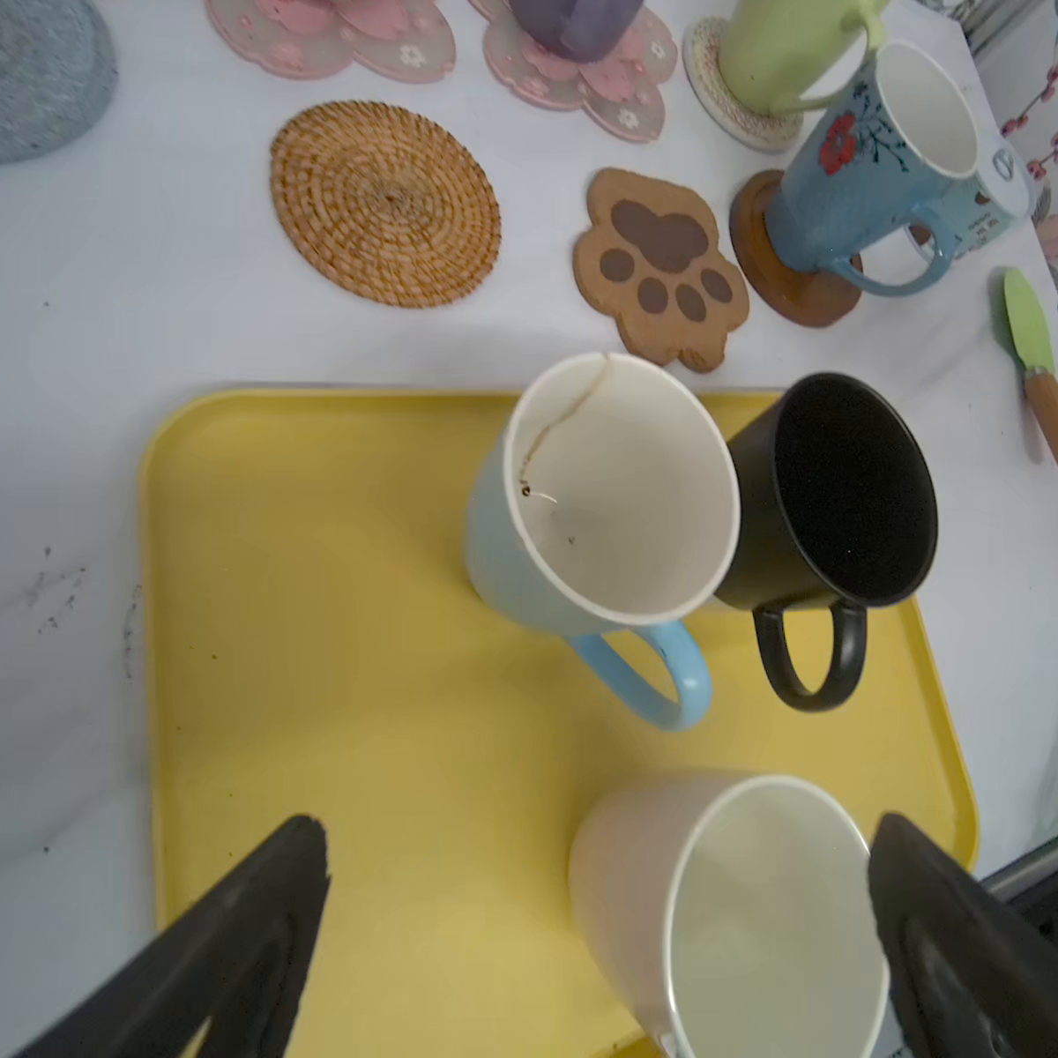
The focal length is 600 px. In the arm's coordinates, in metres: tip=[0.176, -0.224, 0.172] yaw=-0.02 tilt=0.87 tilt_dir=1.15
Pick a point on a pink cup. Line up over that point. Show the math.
Pink cup: at (750, 897)
Spot straight below the gripper: (420, 780)
Gap right in the picture ≈ 0.116 m
Gap up in the picture ≈ -0.040 m
Picture right, in the arm's axes = (cos(yaw), sin(yaw)) = (cos(-0.02), sin(-0.02)) = (1.000, -0.020)
Picture up, in the arm's axes = (-sin(yaw), cos(yaw)) = (0.020, 1.000)
Move = gap right × picture right + gap up × picture up = 0.116 × (1.000, -0.020) + (-0.040) × (0.020, 1.000) = (0.115, -0.042) m
New position = tip + move = (0.176, -0.224) + (0.115, -0.042) = (0.291, -0.266) m
Length of the move = √(0.115² + (-0.042)²) = 0.122 m
Lined up to begin with (within 0.02 m)? 0.122 ≥ 0.02, so no
